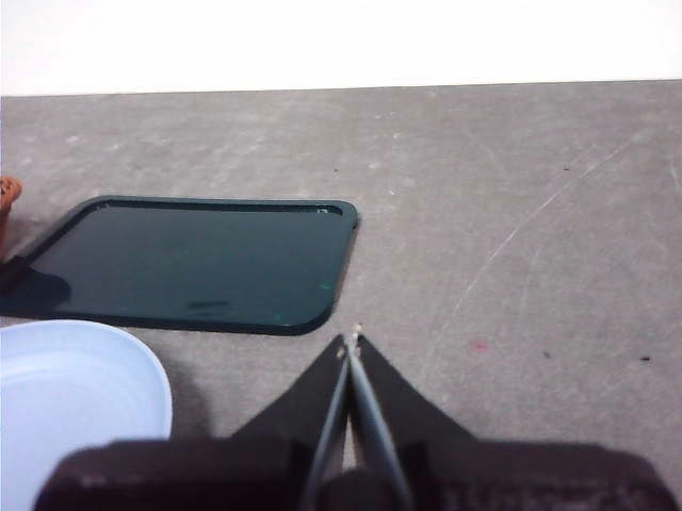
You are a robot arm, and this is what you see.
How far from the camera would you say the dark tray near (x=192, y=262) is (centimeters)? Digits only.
36.7
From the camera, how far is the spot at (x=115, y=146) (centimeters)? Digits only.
60.0
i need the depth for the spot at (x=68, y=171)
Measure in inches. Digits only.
21.3
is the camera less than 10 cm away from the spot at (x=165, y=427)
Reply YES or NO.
NO
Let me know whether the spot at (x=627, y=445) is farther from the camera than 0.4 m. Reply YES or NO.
NO
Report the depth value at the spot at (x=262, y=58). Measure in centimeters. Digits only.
73.3
